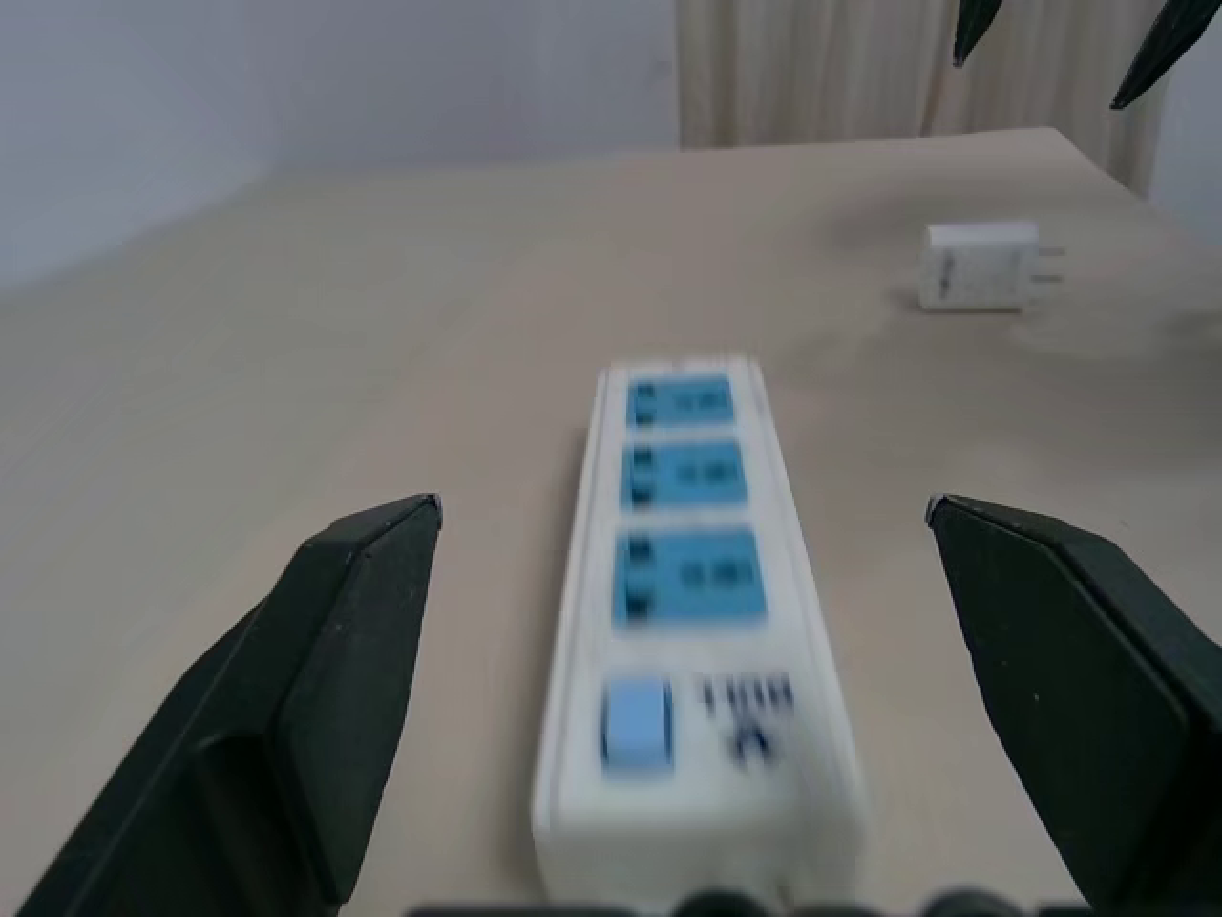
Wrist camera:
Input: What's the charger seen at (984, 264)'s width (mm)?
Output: 46 millimetres
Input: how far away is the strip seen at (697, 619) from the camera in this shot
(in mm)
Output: 146 millimetres
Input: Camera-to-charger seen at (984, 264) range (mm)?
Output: 317 millimetres
